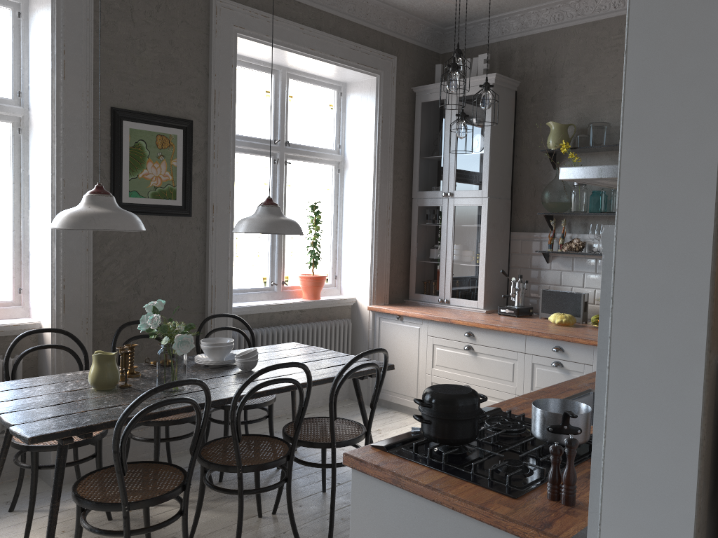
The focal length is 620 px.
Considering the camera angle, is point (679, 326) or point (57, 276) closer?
point (679, 326)

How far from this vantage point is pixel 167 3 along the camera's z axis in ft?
12.5

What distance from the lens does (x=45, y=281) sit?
3.50m

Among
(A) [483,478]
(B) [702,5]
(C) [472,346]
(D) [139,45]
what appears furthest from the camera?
(C) [472,346]

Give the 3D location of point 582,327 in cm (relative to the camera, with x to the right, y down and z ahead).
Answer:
(139, 41, 438)

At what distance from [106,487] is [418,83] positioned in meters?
4.24

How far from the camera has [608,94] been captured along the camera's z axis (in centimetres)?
468

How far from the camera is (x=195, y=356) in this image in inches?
133

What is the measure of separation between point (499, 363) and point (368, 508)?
2.81 meters

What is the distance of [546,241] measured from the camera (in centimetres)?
502

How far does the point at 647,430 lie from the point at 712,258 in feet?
1.09

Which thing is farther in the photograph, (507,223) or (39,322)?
(507,223)

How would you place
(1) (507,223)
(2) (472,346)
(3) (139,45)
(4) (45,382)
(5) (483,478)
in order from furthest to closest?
(1) (507,223) > (2) (472,346) > (3) (139,45) > (4) (45,382) > (5) (483,478)

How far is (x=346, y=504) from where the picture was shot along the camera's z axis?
3.37m

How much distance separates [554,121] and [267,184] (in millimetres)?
5247

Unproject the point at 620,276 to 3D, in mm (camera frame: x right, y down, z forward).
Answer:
(441, 14, 1168)

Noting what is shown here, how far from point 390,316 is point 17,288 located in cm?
265

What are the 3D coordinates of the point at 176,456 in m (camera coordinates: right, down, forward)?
(-1.34, 1.20, 3.98)

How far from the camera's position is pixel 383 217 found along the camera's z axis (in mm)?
5298

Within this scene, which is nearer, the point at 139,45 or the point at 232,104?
the point at 139,45

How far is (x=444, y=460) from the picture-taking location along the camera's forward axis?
170 cm

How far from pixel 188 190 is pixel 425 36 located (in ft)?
8.98

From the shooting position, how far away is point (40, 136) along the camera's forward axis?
350cm
